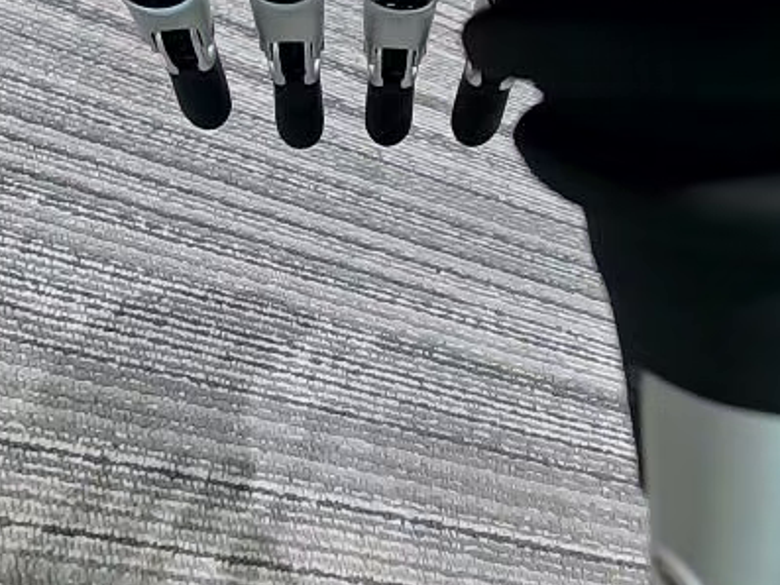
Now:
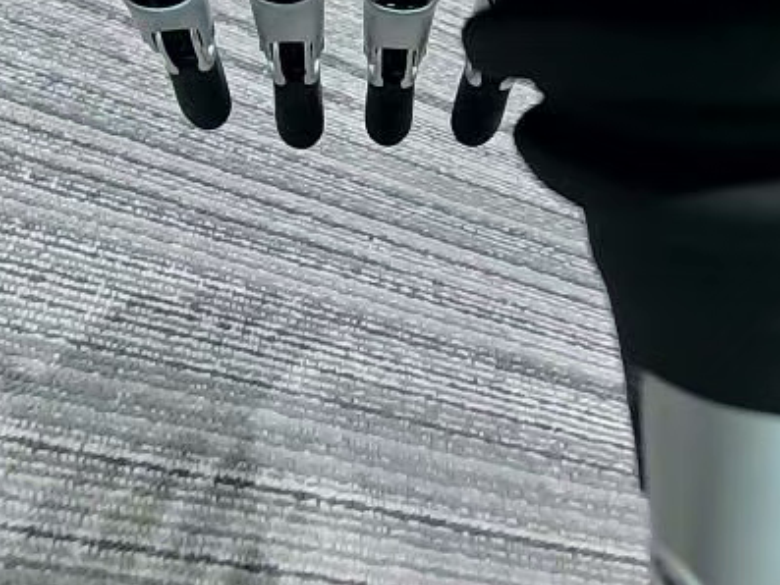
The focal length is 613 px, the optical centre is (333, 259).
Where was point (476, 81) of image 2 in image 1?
on the gripper
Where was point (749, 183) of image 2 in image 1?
on the gripper
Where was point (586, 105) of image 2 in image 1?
on the gripper
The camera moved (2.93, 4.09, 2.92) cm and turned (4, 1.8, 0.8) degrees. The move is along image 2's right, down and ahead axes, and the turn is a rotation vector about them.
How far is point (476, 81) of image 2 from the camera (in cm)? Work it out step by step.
Same point in image 1: it moves with the camera, so can't triangulate
Depth ≈ 17.7 cm
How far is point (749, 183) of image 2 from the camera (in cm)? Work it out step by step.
Same point in image 1: it moves with the camera, so can't triangulate
Depth ≈ 5.0 cm
